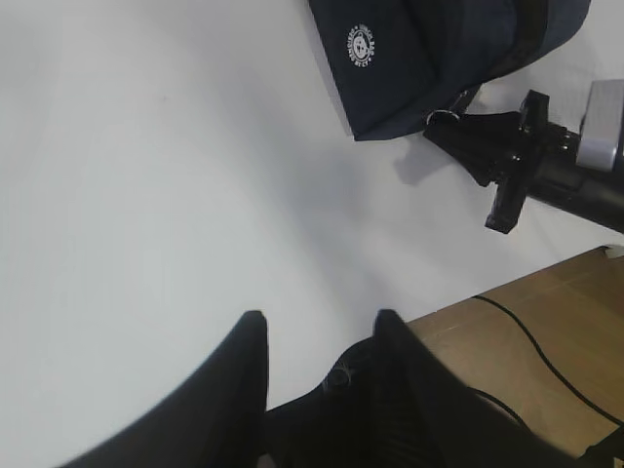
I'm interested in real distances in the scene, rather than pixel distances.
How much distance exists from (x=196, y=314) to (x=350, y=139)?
222mm

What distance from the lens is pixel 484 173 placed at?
1.211 feet

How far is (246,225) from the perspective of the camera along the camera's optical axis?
443mm

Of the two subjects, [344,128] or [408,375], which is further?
[344,128]

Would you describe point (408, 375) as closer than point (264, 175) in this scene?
Yes

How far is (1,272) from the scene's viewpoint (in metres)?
0.39

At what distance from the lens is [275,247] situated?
446mm

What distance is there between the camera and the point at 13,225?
398 millimetres

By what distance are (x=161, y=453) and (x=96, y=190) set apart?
394 millimetres

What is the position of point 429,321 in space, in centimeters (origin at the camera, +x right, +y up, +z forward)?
(11.6, -10.2, 47.5)

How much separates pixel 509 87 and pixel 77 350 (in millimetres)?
499

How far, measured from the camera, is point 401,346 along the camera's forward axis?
97 mm

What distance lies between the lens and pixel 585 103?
21.70 inches

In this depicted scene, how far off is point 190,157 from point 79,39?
142 mm

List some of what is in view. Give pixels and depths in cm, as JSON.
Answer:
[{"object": "badge", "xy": [361, 46], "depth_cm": 41.5}]

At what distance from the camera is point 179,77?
17.62 inches

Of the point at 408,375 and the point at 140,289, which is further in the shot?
the point at 140,289

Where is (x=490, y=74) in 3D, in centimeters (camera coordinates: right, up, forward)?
(13.1, 10.5, 35.5)
